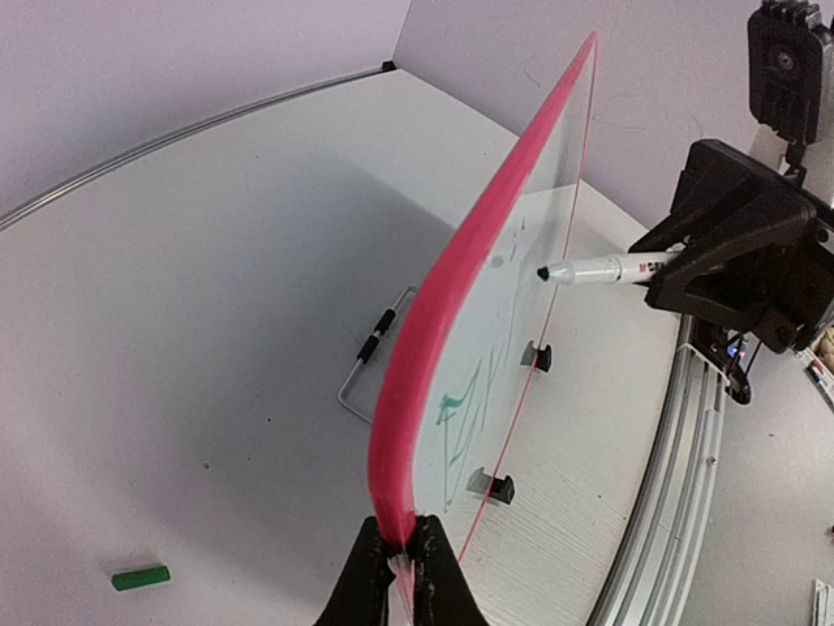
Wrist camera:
Operator: How far must the jaws travel forward to reach the level of the white marker in millimeters?
Robot: 63 millimeters.
Operator: Report the white marker's offset above or below the gripper's aim line in the tool frame. Use millimeters.
Robot: Up by 41 millimeters.
Operator: How should I move, left or right, to get my gripper in line with the white marker?
Robot: Right.
